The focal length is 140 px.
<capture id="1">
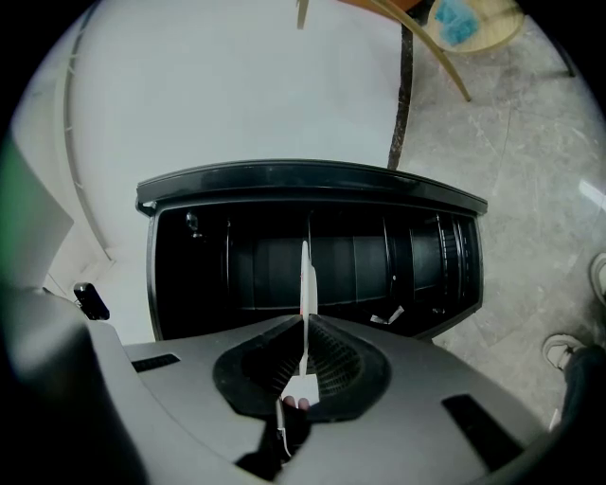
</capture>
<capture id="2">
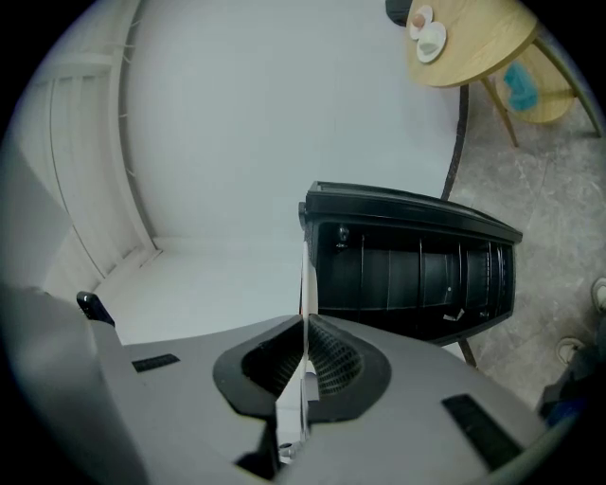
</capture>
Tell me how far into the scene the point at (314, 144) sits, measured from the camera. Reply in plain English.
Depth: 80.3 cm.
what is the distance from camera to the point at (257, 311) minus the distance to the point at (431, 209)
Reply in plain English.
53.5 cm behind.
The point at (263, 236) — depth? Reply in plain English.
118.2 cm, roughly.
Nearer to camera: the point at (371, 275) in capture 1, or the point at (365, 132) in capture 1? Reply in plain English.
It looks like the point at (371, 275) in capture 1 is nearer.
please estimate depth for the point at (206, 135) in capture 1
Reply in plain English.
63.8 cm from the camera.
